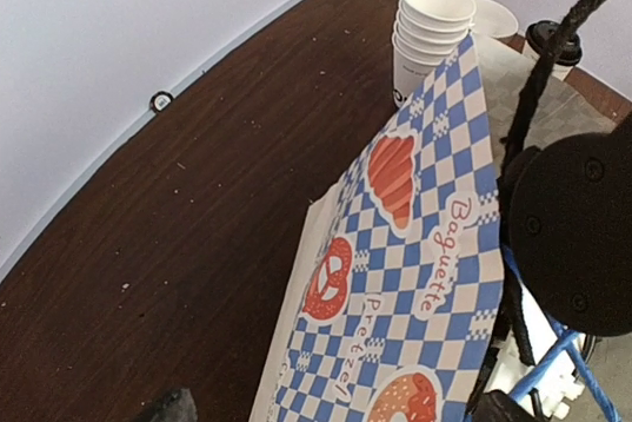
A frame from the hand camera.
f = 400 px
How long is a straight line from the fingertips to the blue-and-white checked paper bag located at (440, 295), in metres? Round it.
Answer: 0.07 metres
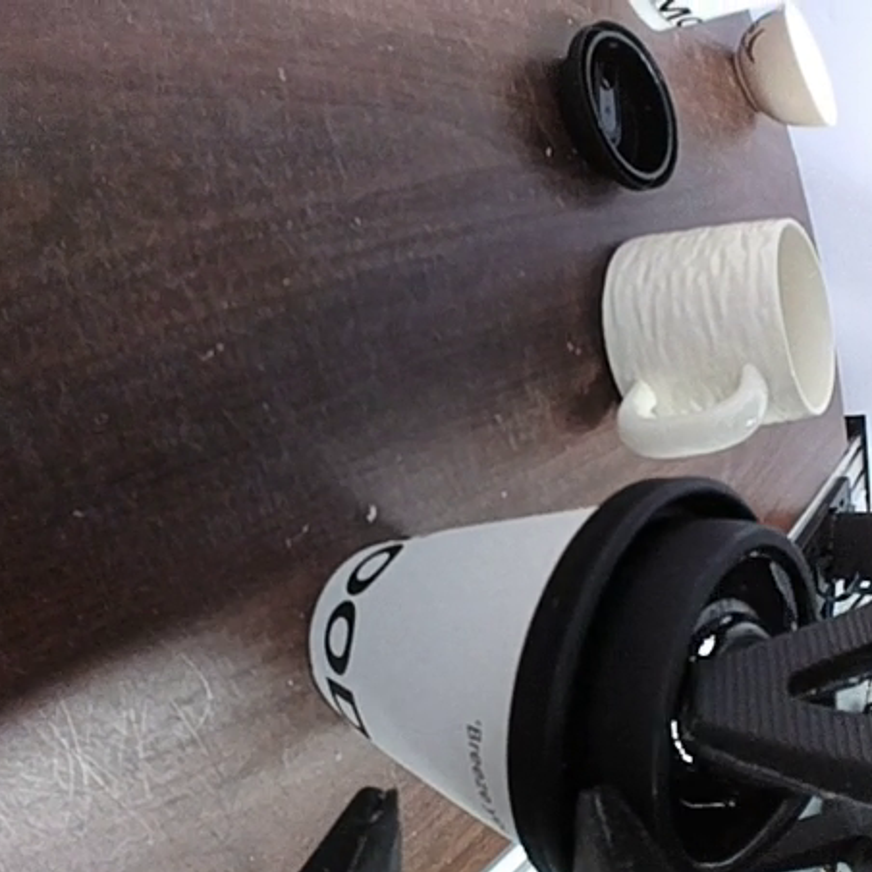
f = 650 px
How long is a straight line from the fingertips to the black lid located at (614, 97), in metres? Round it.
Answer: 0.33 metres
